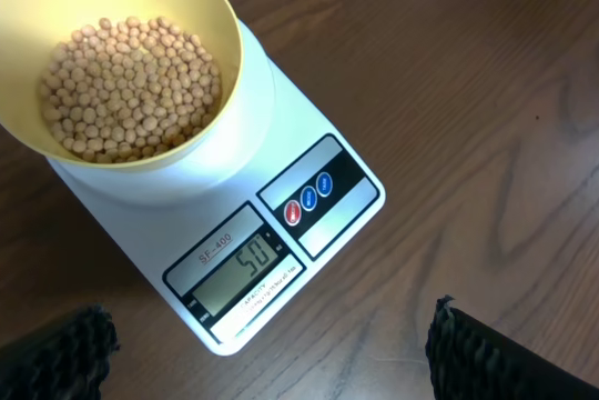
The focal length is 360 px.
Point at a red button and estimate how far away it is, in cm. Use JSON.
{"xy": [292, 209], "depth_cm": 22.8}
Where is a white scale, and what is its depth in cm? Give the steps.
Pixel: (231, 222)
Edge pixels: (135, 263), (313, 106)
Span in pixels = sqrt((313 - 135)^2 + (263 - 106)^2) = 237 px
Actual span: about 15.0 cm
Distance from the camera = focal length * actual span / span in pixels = 360 * 15.0 / 237 = 22.8 cm
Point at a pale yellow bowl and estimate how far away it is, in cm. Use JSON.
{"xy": [23, 26], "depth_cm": 17.0}
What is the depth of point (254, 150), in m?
0.22
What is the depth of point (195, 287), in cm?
20.6
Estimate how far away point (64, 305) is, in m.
0.21
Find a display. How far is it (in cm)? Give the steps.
Pixel: (253, 259)
Edge pixels: (202, 303), (268, 244)
Span in pixels = sqrt((268 - 202)^2 + (303 - 244)^2) = 89 px
Actual span: about 5.1 cm
Distance from the camera = focal length * actual span / span in pixels = 360 * 5.1 / 89 = 20.6 cm
